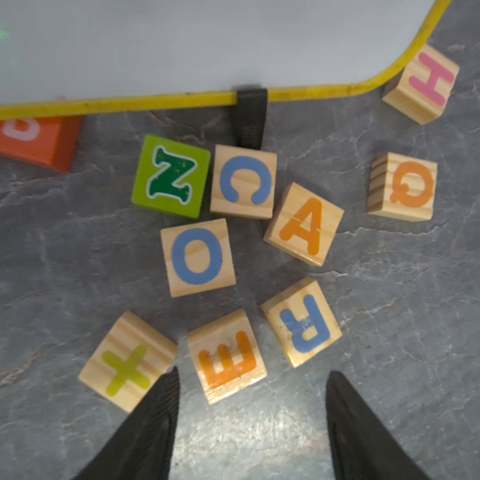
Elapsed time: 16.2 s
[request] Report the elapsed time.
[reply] The elapsed time is 16.2 seconds.
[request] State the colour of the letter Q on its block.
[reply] The letter Q is orange.
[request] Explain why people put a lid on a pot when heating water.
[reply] A lid traps heat and steam, so the water heats up faster and uses less energy.
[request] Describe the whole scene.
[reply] Several wooden cubes marked with letters and a plus or X shape are scattered on a grey, stone-patterned surface. A pale board with a yellow rim covers the top of the view, and two dark gripper fingers show at the bottom.
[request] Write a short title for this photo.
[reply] Scattered Letter Blocks
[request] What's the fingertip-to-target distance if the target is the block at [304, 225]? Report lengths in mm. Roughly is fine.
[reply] Distance is 73 mm.
